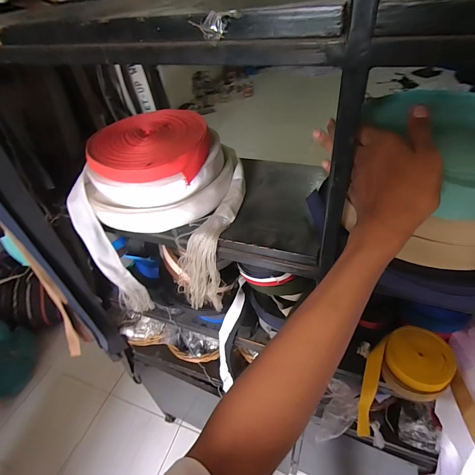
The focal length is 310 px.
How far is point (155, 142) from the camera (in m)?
0.476
